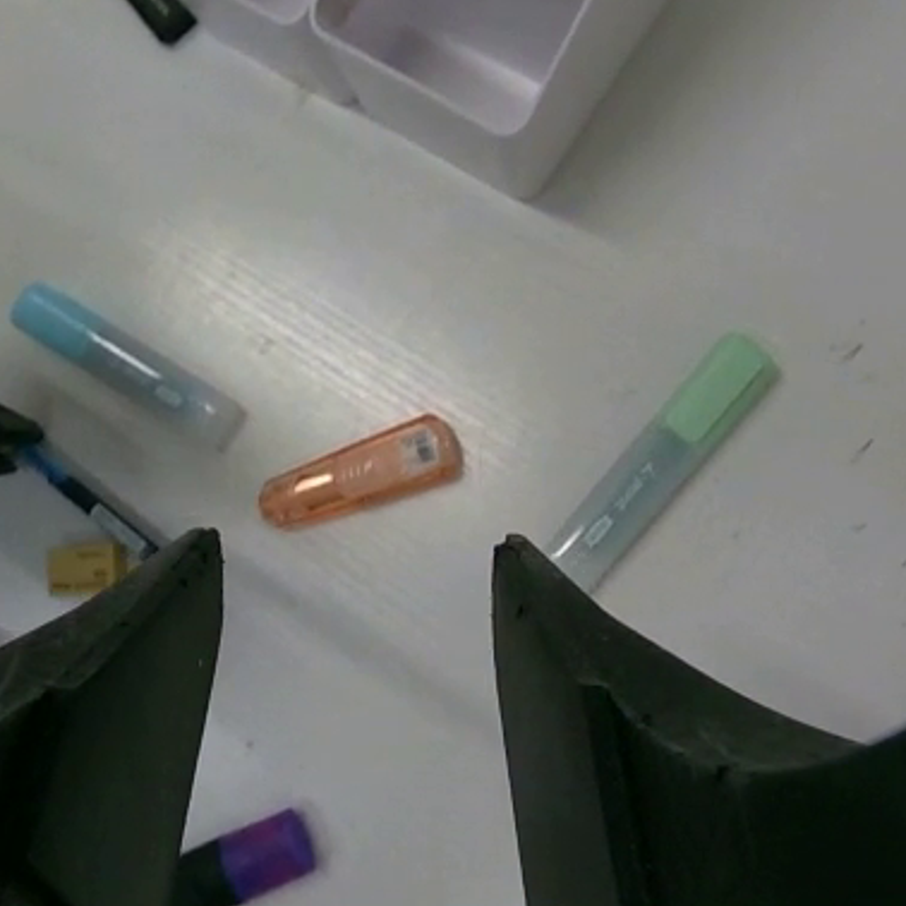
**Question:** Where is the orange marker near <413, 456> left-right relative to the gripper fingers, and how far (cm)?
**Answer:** right 1.4 centimetres

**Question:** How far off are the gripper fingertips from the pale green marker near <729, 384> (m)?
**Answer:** 0.243 metres

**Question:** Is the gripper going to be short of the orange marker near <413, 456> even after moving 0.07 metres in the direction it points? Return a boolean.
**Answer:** true

